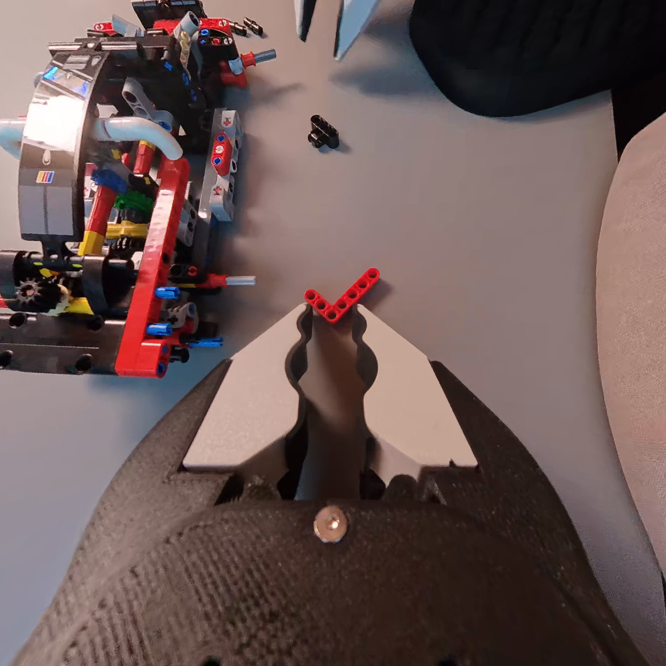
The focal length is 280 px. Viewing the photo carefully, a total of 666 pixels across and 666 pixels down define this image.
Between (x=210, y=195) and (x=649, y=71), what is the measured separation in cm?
28.9

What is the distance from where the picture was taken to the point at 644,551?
12.4cm

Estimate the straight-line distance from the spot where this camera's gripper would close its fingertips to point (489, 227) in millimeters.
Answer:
105

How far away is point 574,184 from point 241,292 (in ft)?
0.69

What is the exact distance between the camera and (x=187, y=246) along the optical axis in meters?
0.15

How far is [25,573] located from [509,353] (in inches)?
10.26

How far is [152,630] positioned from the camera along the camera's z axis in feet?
0.13

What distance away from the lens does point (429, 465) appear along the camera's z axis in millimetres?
64

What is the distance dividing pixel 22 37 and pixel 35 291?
28.3cm

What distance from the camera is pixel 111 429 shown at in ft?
0.48

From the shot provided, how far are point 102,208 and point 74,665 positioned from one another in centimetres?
15.6

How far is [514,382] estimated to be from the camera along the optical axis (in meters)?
0.14

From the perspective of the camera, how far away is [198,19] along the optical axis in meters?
0.16

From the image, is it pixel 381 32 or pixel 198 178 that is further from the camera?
pixel 381 32

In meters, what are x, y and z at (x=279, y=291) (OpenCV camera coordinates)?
(-0.031, -0.024, 0.162)

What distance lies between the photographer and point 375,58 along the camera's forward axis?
0.654 feet

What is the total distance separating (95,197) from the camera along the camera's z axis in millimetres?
130

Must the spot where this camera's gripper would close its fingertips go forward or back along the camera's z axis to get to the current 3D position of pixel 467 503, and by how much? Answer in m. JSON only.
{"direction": "back", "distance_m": 0.096}

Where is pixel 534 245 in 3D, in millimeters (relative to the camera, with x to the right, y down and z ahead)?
(116, -50, 161)

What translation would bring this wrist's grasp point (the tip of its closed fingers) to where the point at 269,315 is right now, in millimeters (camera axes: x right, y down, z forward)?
(-36, 4, 6)

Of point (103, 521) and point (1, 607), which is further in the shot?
point (1, 607)

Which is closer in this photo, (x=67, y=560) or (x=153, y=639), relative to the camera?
(x=153, y=639)

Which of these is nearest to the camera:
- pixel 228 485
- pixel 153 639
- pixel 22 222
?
pixel 153 639

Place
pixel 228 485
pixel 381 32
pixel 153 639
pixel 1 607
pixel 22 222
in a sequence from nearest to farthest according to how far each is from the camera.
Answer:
pixel 153 639 → pixel 228 485 → pixel 22 222 → pixel 1 607 → pixel 381 32

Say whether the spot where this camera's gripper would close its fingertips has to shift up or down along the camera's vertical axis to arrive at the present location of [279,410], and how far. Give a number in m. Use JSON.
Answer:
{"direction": "down", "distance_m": 0.036}

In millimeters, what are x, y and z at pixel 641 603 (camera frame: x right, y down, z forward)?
(132, 115, 119)

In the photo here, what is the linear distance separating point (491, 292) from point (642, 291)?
0.06m
